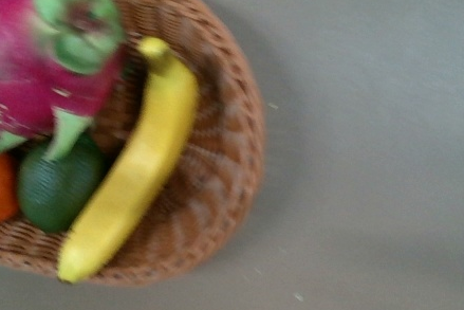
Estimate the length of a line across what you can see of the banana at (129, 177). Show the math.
Actual size ≈ 17.6 cm
Endpoints: (93, 274), (176, 57)
Size in the image = √((176 − 93)² + (274 − 57)²) = 232 px
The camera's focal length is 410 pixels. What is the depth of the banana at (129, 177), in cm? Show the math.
Depth = focal length × actual size ÷ size in the image = 410 × 17.6 ÷ 232 = 31.1 cm
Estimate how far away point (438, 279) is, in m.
0.38
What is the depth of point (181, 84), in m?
0.29
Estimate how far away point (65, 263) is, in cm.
30.5
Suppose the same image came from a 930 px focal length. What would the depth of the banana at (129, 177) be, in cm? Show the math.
Depth = focal length × actual size ÷ size in the image = 930 × 17.6 ÷ 232 = 70.6 cm
